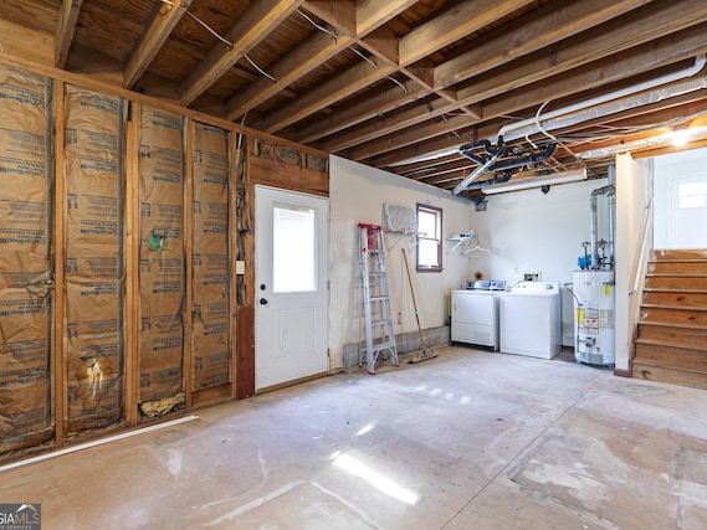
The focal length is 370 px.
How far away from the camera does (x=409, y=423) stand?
2.89m

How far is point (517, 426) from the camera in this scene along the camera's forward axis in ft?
9.28

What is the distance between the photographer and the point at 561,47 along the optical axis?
2.40 m

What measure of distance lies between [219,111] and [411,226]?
2958 mm

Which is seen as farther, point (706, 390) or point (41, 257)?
point (706, 390)

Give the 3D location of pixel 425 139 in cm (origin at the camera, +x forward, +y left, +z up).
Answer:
(404, -80, 139)

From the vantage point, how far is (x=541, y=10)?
2157 mm

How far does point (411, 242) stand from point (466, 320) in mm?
1515

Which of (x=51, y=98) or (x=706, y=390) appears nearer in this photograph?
(x=51, y=98)

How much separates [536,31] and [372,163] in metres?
2.79

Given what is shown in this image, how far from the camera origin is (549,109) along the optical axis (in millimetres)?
3215

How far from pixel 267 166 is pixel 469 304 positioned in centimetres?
366

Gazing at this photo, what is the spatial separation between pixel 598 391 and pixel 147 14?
16.1 feet

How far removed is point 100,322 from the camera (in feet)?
8.94

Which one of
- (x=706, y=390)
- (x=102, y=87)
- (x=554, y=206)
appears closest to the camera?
(x=102, y=87)

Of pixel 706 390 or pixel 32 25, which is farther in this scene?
pixel 706 390

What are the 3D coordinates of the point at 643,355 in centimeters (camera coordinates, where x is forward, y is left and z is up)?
(416, -333, -105)

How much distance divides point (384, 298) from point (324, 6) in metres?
3.23

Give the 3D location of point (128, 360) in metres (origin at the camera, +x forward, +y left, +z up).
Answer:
(2.84, 1.72, -0.73)

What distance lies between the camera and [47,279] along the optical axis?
2.51 m

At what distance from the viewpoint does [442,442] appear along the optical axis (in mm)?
2578

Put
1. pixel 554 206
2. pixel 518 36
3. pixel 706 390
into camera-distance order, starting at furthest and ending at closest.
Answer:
1. pixel 554 206
2. pixel 706 390
3. pixel 518 36

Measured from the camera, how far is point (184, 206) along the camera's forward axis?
3.13 meters
